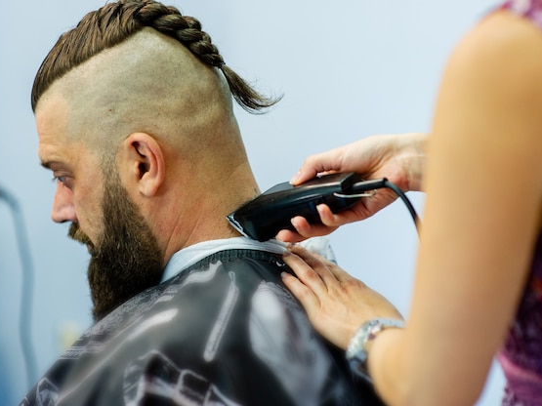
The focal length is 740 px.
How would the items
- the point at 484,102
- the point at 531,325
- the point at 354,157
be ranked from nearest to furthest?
1. the point at 484,102
2. the point at 531,325
3. the point at 354,157

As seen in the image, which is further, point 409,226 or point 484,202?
point 409,226

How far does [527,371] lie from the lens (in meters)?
0.76

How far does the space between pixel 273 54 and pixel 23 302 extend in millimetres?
1235

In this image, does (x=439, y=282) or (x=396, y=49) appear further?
(x=396, y=49)

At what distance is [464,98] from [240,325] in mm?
484

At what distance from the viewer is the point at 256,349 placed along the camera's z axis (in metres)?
0.97

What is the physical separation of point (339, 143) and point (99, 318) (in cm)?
65

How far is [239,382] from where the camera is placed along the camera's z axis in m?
0.94

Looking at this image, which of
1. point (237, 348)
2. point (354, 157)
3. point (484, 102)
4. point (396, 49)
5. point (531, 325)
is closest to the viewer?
point (484, 102)

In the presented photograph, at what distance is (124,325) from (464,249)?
572 mm

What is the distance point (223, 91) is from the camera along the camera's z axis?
1.23 meters

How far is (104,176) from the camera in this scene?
3.85 feet

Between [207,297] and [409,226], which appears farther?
[409,226]

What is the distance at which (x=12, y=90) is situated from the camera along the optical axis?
2.28 metres

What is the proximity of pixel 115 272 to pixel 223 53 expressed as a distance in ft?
2.45

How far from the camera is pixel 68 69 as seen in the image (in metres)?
1.21

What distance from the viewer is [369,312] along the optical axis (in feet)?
3.18

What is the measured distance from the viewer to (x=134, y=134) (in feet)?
3.74

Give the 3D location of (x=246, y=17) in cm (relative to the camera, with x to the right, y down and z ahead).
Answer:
(-6, -44, 175)

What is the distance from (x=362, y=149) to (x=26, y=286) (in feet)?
5.13

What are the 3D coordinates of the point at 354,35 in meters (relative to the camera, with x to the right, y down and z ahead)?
(0.18, -0.35, 1.57)

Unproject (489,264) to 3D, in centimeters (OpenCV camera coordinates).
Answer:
(19, 5, 65)
